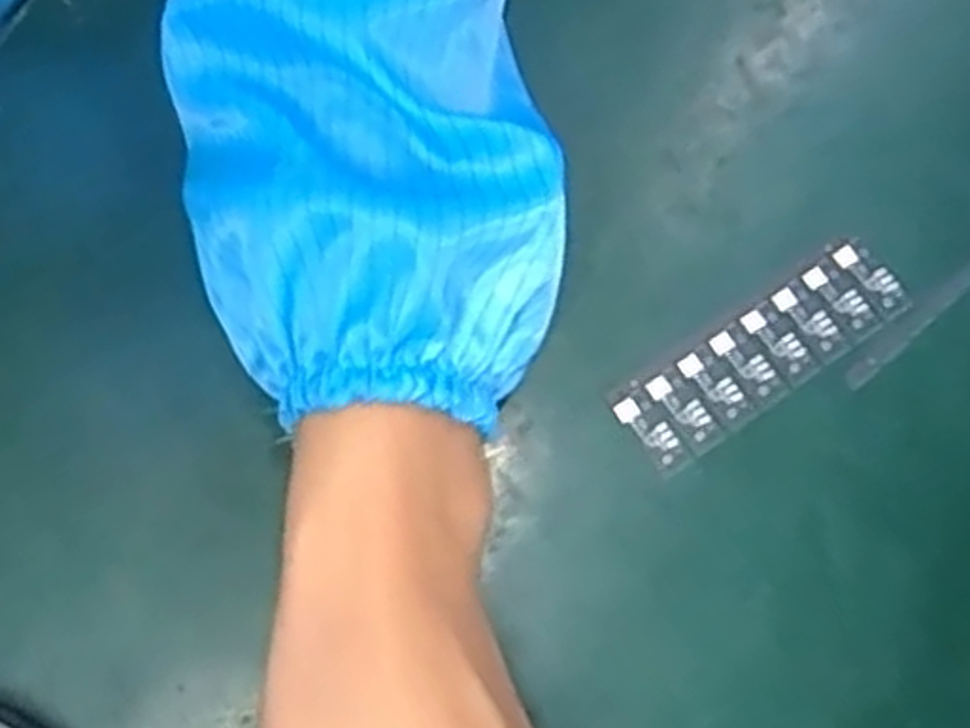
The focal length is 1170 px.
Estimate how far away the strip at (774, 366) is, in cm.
35.4
